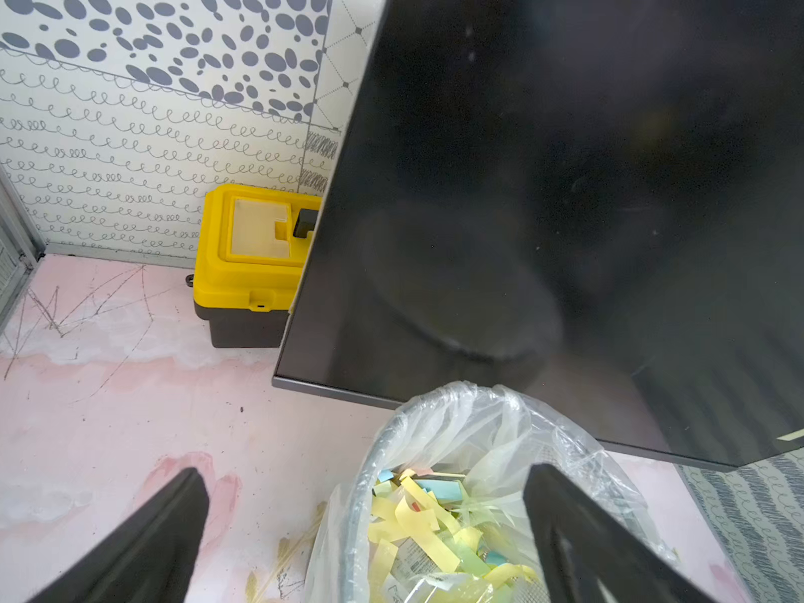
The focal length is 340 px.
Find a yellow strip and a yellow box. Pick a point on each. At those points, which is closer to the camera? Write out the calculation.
Yellow strip: at (415, 526), depth ≈ 33.8 cm
Yellow box: at (254, 283), depth ≈ 39.9 cm
Comparison: 33.8 < 39.9
Closer to the camera: yellow strip
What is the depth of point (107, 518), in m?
0.367
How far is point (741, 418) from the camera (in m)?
0.347
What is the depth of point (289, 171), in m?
0.505
